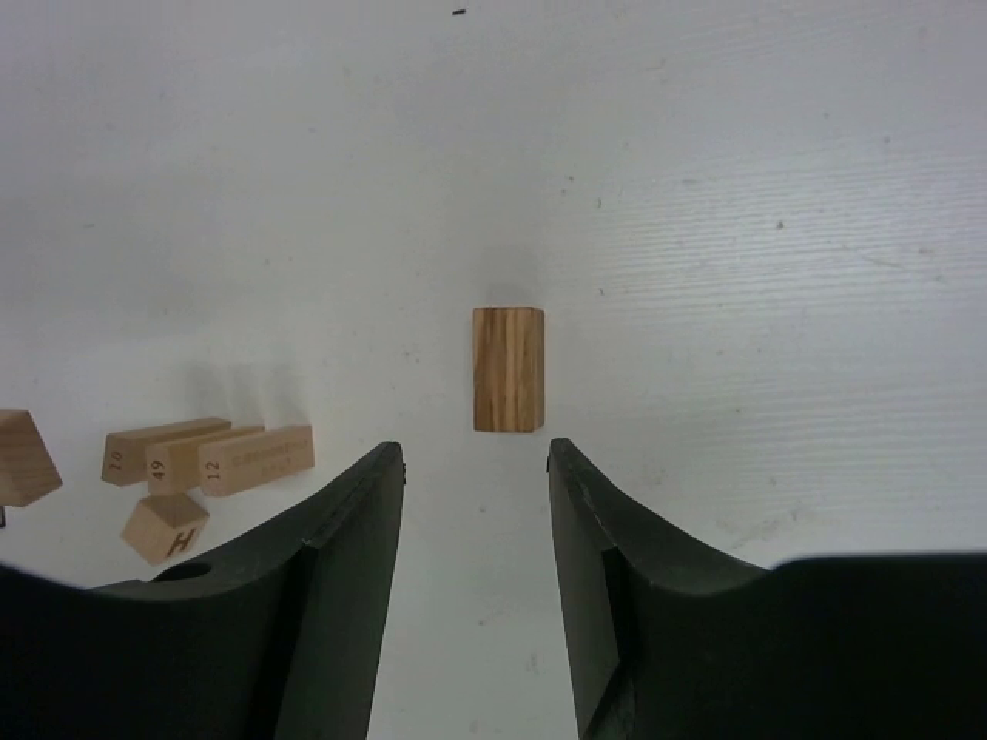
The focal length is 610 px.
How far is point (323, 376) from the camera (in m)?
0.352
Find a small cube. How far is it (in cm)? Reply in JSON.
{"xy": [165, 524], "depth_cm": 35.3}
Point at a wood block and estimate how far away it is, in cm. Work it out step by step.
Position in the image: (509, 335)
Opposite edges: (508, 309), (508, 430)
Size in pixels = 430 - 309 = 121 px
Real size ~ 5.8 cm
Distance = focal length * real size / size in pixels = 610 * 5.8 / 121 = 29.2 cm
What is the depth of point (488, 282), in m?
0.322
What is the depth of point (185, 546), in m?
0.375
